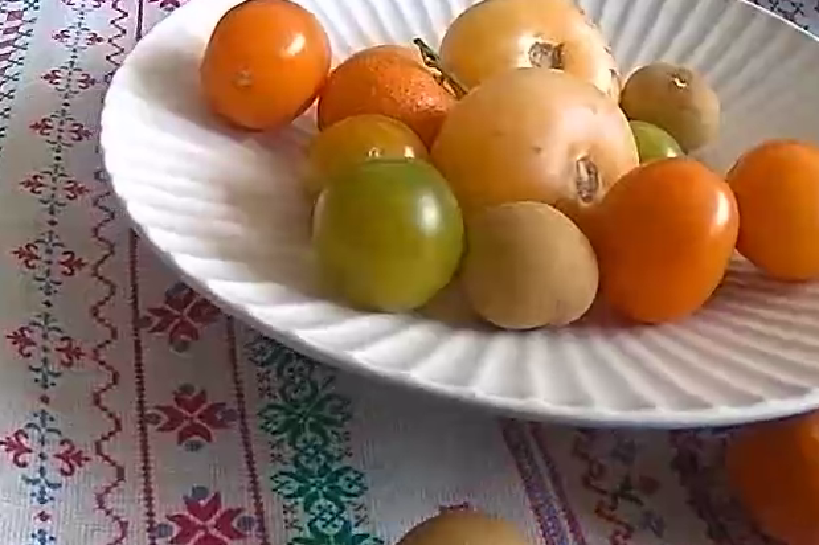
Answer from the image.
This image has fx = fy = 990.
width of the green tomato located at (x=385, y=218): 0.029 metres
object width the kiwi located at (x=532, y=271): 0.027 metres
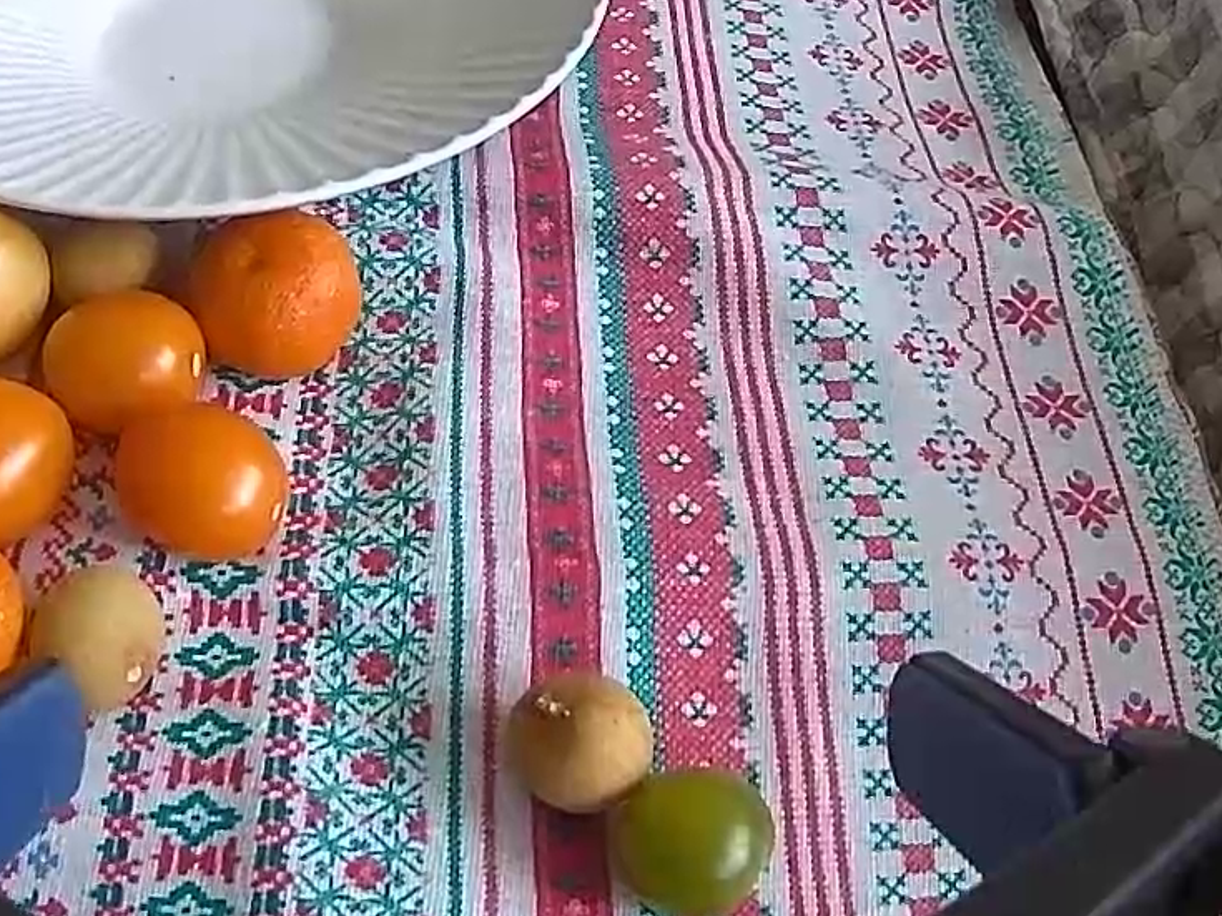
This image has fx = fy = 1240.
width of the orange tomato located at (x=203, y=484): 0.035 metres
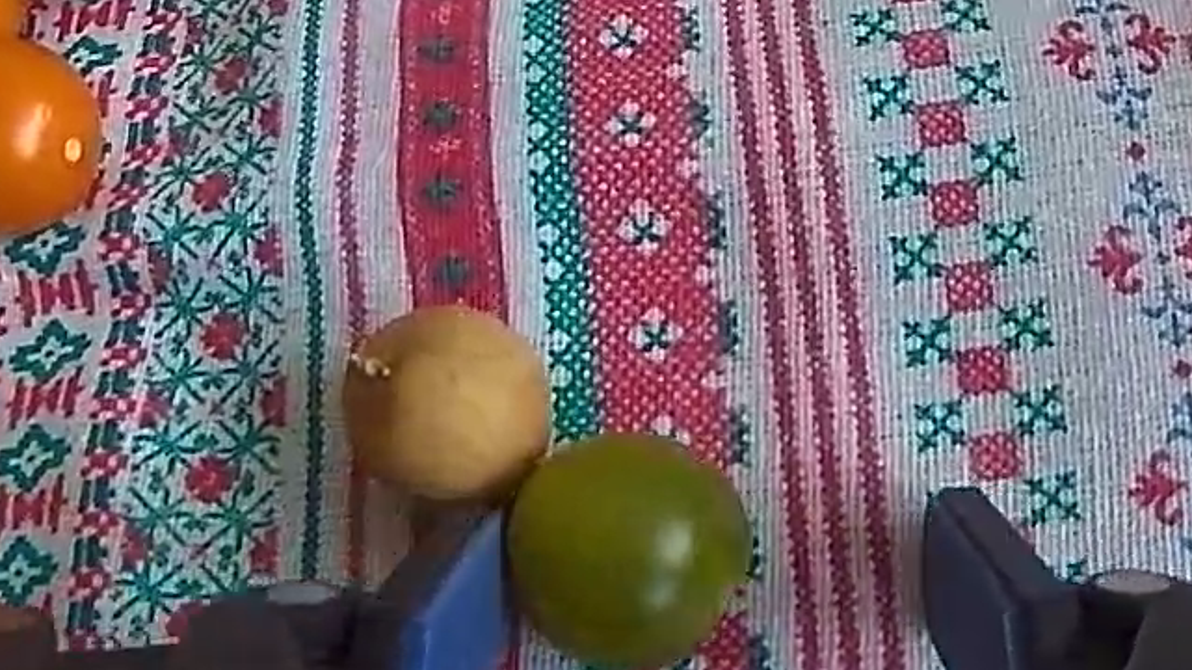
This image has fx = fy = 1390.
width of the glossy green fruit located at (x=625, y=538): 0.027 metres
